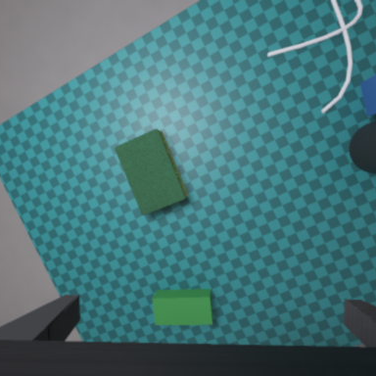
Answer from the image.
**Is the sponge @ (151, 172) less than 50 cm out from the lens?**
yes

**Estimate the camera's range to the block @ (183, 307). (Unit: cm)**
40.1 cm

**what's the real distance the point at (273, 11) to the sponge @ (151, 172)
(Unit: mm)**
284 mm

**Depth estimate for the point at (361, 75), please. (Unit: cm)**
36.9 cm

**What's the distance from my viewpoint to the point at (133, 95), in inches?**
16.1 in

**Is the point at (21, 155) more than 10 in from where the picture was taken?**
yes

